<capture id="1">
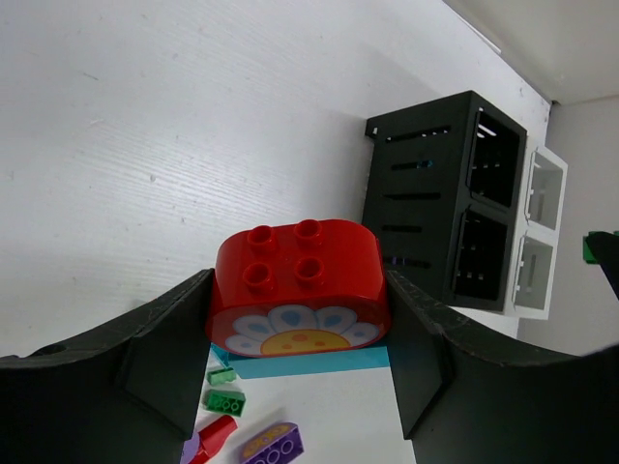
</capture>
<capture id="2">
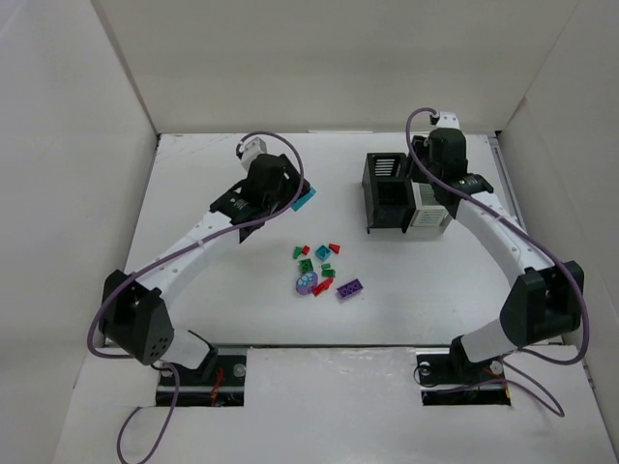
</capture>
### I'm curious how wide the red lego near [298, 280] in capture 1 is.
0.056 metres.

